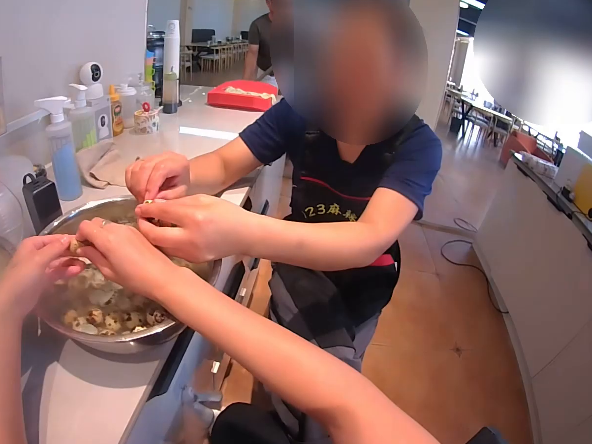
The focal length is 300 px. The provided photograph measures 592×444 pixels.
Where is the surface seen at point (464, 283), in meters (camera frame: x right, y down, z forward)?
(1.121, 0.420, 1.752)

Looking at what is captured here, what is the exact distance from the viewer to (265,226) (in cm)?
37.3

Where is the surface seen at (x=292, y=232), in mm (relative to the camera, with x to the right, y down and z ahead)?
(-4, 14, 399)

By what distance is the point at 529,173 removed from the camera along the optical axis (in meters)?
1.381

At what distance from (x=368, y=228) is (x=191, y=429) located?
56.8 cm

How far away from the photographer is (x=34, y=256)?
0.225 meters

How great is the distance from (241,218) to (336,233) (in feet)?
0.501

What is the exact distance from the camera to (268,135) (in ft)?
2.190

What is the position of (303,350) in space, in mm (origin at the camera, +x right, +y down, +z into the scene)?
(9, 115, 254)

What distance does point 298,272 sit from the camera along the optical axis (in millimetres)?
707

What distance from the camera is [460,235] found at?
2.224 meters

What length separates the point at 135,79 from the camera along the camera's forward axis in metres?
0.928

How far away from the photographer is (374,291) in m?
0.740

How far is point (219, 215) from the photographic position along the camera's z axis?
12.94 inches

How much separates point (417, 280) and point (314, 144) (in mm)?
1469
